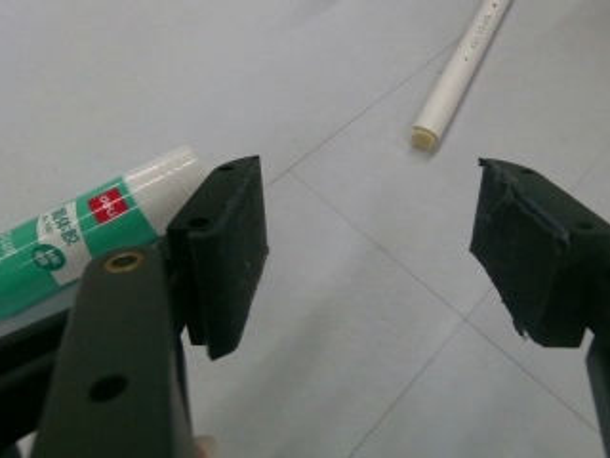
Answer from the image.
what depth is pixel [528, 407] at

about 12 centimetres

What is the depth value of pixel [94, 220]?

about 14 centimetres

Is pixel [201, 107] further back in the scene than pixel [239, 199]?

yes

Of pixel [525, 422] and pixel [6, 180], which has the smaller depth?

pixel [525, 422]

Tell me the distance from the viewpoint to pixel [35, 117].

about 20 centimetres

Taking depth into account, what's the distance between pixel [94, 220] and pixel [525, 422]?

about 15 centimetres

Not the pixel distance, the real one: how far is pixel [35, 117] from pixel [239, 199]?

about 16 centimetres

